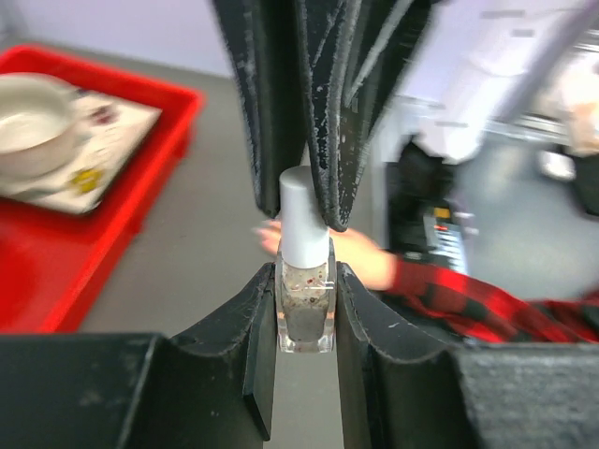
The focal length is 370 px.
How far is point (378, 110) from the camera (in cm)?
11.6
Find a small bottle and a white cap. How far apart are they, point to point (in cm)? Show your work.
Small bottle: at (304, 268), depth ≈ 12.0 cm
White cap: at (304, 231), depth ≈ 11.3 cm
Offset in the image plane ≈ 1.2 cm
Depth offset = 12.0 - 11.3 = 0.7 cm
Distance = √(offset in the image plane² + depth offset²) = √(1.2² + 0.7²) = 1.4 cm
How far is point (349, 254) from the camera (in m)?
0.47
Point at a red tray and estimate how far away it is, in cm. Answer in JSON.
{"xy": [59, 257], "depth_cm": 43.6}
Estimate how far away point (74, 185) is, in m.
0.47
